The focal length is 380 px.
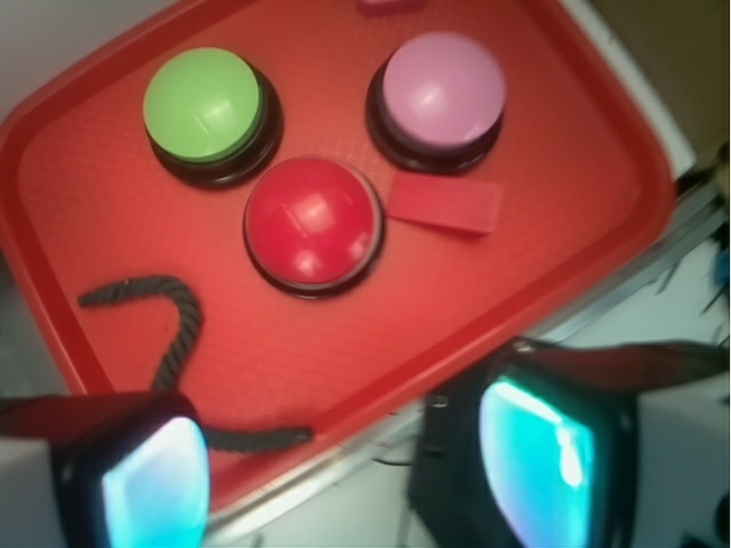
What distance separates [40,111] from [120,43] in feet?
0.243

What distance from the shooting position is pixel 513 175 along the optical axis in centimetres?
24.4

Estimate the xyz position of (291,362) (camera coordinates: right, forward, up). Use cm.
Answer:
(-3.4, 23.4, -5.2)

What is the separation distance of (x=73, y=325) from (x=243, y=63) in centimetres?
19.6

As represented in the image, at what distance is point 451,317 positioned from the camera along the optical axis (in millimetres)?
235

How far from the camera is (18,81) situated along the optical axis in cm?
23.7

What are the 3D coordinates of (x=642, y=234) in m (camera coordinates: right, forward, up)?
(0.188, 0.228, 0.029)

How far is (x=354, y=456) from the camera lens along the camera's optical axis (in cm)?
22.4

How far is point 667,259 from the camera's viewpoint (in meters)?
0.236

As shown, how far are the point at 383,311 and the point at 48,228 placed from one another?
0.232 metres

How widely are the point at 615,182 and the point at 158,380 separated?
1.070ft

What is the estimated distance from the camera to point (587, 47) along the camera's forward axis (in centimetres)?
24.4

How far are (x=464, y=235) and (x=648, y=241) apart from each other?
11.9cm

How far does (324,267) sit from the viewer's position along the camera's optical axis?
0.206 metres

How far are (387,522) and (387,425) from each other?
0.217 ft

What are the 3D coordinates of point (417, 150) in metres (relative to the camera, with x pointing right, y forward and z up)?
(0.041, 0.217, 0.075)

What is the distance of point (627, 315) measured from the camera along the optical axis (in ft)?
0.790

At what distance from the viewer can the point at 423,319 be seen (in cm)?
23.5
